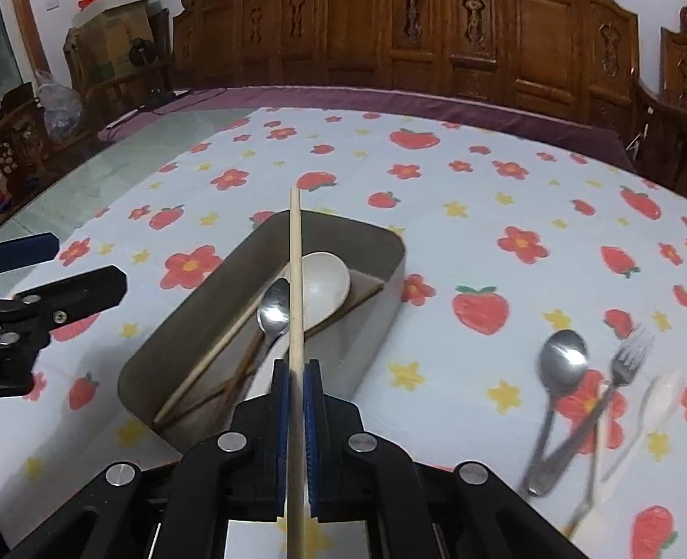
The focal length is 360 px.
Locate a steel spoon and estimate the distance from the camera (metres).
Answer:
[555, 380], 0.217 metres

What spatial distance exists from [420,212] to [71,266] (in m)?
0.442

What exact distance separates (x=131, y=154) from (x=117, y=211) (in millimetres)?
289

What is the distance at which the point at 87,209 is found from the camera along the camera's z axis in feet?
1.587

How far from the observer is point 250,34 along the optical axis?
1.299 m

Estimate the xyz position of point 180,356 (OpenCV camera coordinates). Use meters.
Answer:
(-0.117, 0.056, 0.236)

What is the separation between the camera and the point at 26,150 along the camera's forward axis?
0.840 metres

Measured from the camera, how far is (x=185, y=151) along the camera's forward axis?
593 millimetres

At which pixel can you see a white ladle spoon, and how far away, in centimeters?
(327, 287), 27.8 centimeters

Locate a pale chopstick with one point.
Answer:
(294, 299)

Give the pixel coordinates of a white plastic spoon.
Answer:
(657,404)

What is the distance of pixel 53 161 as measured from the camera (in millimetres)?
1034

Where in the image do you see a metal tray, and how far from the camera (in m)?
(384, 310), 0.240 m

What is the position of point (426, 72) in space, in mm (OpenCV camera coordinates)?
(316, -720, 1087)

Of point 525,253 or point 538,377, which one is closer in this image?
point 538,377

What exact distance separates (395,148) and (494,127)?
0.540 m

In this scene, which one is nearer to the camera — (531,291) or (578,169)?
(531,291)

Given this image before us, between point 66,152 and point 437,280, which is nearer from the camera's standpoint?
point 437,280

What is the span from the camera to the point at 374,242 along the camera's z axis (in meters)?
0.284

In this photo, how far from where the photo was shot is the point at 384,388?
237 millimetres

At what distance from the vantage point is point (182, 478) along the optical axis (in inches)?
2.41

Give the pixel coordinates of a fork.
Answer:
[628, 356]

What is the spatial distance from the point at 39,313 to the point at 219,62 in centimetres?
178.8
